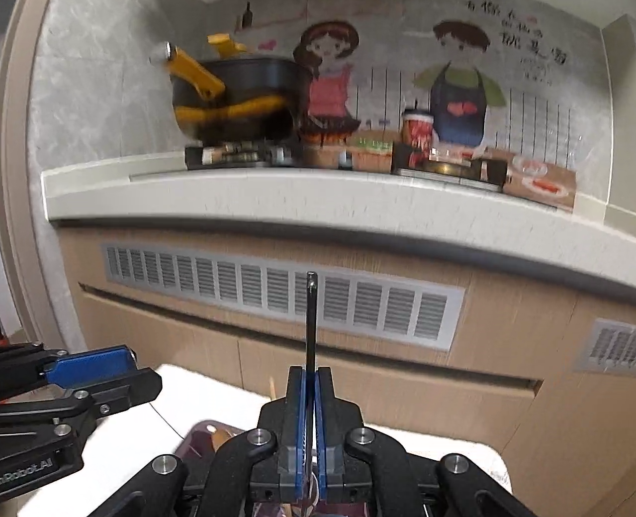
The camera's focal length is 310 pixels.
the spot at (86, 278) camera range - 52.4 centimeters.
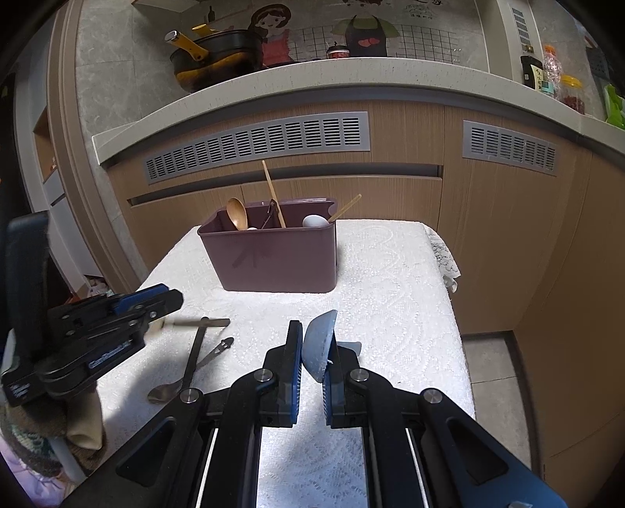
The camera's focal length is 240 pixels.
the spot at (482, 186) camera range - 40.0 centimeters.
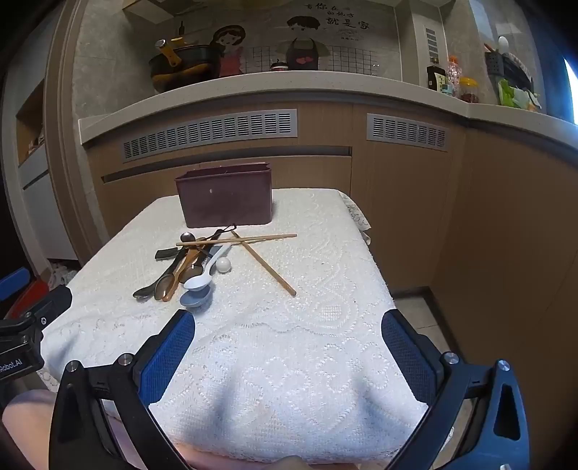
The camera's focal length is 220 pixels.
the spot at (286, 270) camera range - 30.6 centimeters.
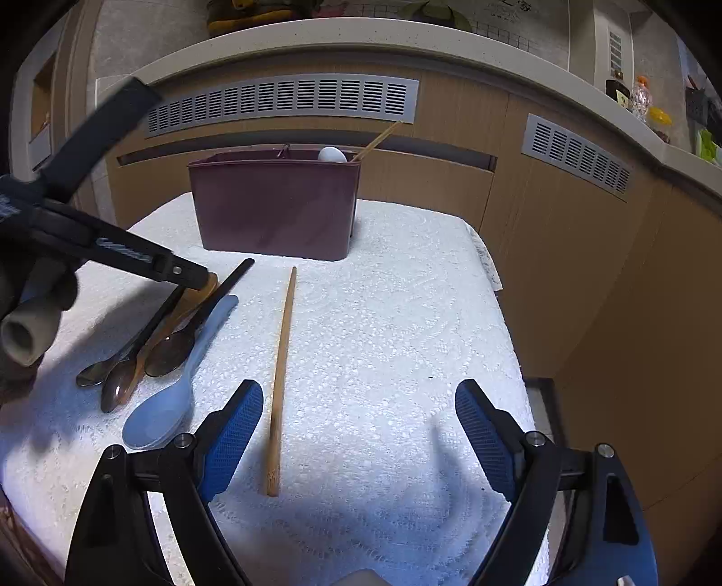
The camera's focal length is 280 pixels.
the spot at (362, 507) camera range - 11.2 centimeters.
